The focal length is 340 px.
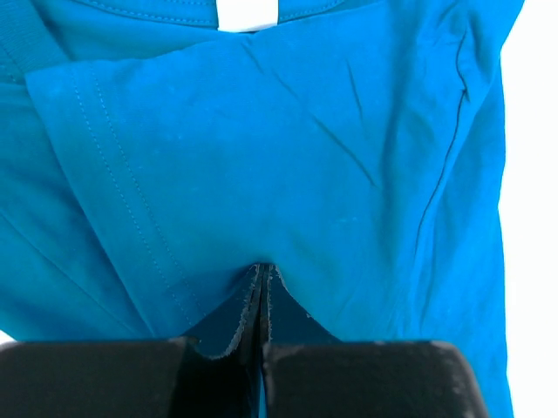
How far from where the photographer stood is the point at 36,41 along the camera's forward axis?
0.120 m

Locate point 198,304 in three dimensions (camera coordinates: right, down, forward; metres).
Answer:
(-0.036, 0.038, 0.140)

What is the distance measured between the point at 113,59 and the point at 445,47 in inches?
5.70

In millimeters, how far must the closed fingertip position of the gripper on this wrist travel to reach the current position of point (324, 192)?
42

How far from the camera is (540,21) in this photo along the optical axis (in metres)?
0.186

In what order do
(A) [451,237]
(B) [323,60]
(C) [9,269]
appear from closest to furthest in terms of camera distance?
(C) [9,269] → (B) [323,60] → (A) [451,237]

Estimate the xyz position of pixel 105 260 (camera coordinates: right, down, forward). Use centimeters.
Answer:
(-6.9, 1.9, 13.0)

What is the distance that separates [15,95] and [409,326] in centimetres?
18.9

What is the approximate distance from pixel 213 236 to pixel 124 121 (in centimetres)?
5.5

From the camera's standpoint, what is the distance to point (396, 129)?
15.5cm

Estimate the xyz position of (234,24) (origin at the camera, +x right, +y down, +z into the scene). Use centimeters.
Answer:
(-2.0, -7.6, 13.7)

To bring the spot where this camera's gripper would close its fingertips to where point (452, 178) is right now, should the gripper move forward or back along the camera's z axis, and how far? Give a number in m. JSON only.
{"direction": "forward", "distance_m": 0.020}

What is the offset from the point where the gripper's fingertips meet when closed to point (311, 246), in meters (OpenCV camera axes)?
(0.020, -0.009, 0.001)

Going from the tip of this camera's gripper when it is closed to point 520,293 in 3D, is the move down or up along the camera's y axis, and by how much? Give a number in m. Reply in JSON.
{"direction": "down", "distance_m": 0.024}

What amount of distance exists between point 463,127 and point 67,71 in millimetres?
170

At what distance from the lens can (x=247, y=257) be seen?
142 mm

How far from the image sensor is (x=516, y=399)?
20.1 cm

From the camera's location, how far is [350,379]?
0.104 feet

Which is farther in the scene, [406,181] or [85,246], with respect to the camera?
[406,181]

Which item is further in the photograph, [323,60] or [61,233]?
[323,60]

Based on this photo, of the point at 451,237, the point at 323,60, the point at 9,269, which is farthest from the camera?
the point at 451,237

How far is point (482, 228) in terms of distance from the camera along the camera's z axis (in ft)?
0.564

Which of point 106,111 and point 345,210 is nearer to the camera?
point 106,111

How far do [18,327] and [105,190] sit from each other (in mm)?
58

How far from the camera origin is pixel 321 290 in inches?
6.00

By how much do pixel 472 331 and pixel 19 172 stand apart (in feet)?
0.714

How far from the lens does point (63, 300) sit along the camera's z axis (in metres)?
0.126
